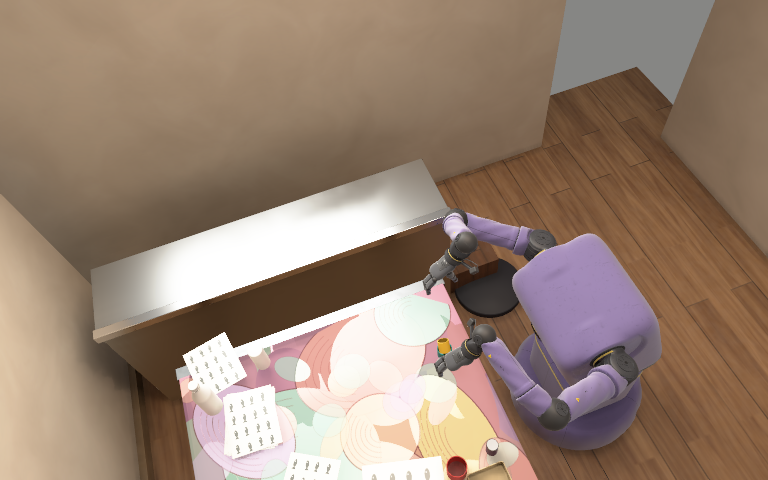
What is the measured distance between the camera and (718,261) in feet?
10.30

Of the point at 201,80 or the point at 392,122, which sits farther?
the point at 392,122

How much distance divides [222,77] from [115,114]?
1.538 ft

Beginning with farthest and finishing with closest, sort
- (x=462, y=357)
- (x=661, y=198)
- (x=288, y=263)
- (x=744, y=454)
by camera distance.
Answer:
(x=661, y=198) → (x=744, y=454) → (x=288, y=263) → (x=462, y=357)

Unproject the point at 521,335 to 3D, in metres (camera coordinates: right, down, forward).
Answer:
(0.689, 0.478, 3.013)

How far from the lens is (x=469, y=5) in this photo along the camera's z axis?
269.7cm

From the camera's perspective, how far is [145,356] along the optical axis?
2.60 metres

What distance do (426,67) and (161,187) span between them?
1404mm

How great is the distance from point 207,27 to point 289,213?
0.81 metres

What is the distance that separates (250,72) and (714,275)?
250.0 centimetres

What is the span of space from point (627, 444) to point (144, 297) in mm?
2172

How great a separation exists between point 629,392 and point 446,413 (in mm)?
981

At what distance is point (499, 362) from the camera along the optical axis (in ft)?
5.66

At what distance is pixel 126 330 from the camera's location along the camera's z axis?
234.6 cm

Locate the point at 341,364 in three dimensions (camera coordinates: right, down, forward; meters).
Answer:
(-0.159, 0.465, 2.246)

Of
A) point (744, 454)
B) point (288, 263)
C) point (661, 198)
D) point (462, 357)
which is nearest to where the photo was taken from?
point (462, 357)

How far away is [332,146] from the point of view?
10.133 feet

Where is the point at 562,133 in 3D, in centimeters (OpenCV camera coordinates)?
(111.0, -66.2, 374.1)

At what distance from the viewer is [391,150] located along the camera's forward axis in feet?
10.71

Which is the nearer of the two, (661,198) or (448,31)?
(448,31)

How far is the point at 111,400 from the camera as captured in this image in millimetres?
2704

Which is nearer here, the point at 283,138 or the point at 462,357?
the point at 462,357

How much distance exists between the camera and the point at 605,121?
3763mm
